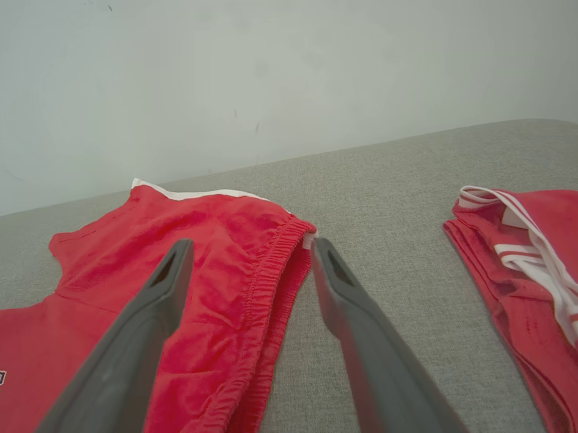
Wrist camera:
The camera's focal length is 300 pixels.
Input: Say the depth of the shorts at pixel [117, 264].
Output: About 25.8 centimeters.
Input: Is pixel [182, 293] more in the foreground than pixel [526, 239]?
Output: Yep.
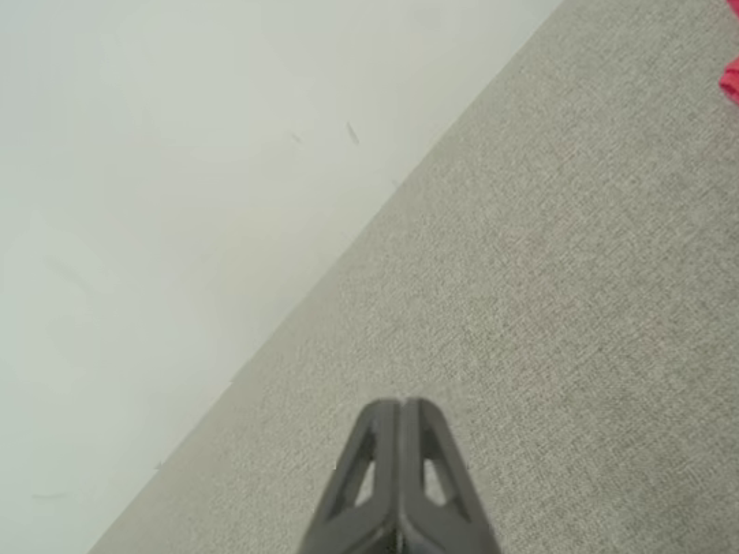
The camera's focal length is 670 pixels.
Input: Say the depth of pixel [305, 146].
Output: About 58.0 centimeters.
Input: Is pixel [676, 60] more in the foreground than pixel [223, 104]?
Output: Yep.
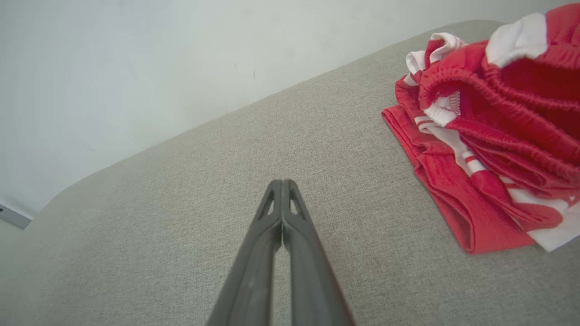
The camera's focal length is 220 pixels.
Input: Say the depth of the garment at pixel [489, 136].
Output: About 13.0 centimeters.
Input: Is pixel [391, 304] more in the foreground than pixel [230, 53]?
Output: Yep.
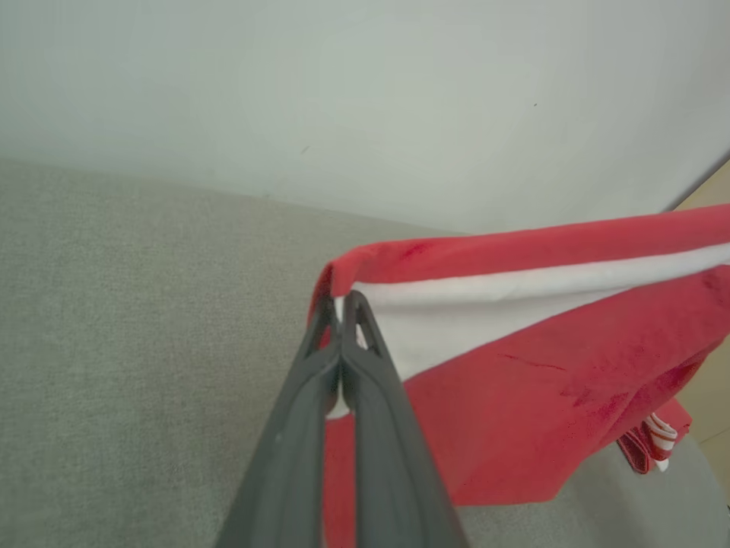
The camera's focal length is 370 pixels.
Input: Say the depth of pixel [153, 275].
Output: About 22.7 centimeters.
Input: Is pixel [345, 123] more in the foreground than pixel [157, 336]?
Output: Nope.
